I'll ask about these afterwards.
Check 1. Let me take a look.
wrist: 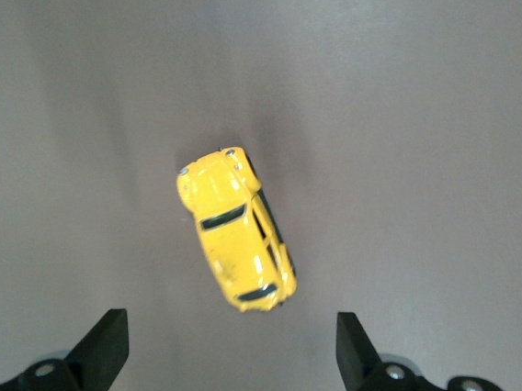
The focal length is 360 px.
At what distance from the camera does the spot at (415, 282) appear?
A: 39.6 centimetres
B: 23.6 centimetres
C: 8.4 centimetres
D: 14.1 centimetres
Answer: B: 23.6 centimetres
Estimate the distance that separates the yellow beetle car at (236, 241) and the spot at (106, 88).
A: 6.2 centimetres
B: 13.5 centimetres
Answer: B: 13.5 centimetres
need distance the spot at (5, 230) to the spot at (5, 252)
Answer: 1.6 centimetres
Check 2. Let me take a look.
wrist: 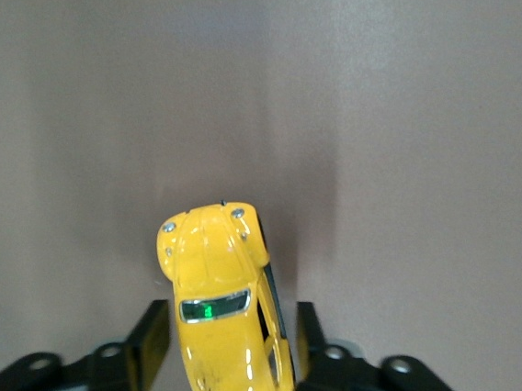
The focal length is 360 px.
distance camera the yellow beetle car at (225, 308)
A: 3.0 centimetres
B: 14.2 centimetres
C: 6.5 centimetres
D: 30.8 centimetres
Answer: B: 14.2 centimetres
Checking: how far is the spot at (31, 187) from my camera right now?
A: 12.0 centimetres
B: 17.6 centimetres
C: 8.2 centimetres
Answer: B: 17.6 centimetres
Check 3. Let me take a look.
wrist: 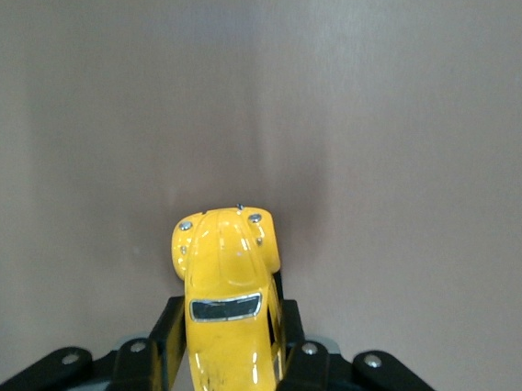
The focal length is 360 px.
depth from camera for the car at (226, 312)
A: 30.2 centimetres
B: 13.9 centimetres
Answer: B: 13.9 centimetres
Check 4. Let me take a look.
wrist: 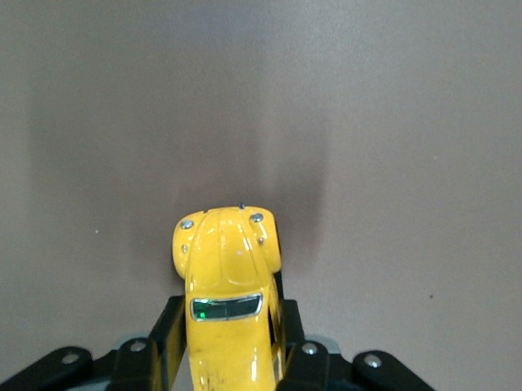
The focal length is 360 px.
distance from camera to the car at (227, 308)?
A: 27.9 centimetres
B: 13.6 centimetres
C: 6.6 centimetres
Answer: B: 13.6 centimetres
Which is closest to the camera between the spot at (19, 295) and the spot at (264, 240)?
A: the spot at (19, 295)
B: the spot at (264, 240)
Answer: B: the spot at (264, 240)
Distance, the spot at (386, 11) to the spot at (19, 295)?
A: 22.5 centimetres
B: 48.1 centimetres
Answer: A: 22.5 centimetres
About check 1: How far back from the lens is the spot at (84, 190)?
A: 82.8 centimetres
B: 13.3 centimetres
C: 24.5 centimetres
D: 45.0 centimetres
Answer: C: 24.5 centimetres
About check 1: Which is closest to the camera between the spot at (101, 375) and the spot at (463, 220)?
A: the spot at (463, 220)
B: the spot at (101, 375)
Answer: B: the spot at (101, 375)
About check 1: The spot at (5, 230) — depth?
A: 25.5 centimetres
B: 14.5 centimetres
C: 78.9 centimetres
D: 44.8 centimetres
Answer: A: 25.5 centimetres
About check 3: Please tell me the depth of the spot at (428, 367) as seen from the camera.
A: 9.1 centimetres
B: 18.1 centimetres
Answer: B: 18.1 centimetres
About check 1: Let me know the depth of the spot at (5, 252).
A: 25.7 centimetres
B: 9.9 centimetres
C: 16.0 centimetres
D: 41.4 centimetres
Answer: A: 25.7 centimetres
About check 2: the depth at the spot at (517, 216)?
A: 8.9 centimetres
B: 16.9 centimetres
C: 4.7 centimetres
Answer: B: 16.9 centimetres
